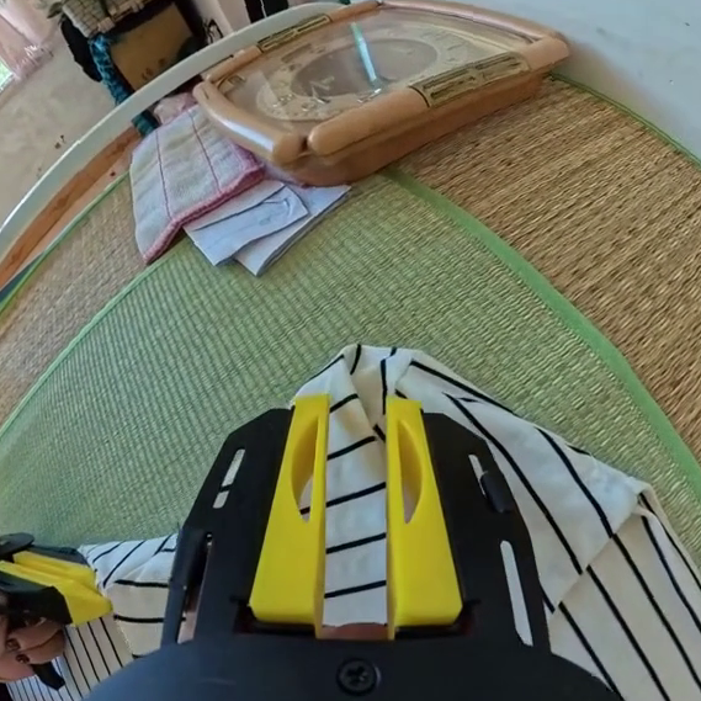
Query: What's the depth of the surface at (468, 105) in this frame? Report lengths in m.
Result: The surface at (468, 105) sits about 0.279 meters away.
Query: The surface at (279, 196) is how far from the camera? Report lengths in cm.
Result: Looks like 33.2 centimeters.
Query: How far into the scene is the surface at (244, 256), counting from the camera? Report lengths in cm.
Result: Approximately 30.7 centimeters.
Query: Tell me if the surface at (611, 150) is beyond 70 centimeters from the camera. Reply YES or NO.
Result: NO.
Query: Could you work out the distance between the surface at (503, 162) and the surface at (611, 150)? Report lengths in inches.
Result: Somewhere around 5.4 inches.
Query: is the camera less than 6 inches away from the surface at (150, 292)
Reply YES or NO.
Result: NO.
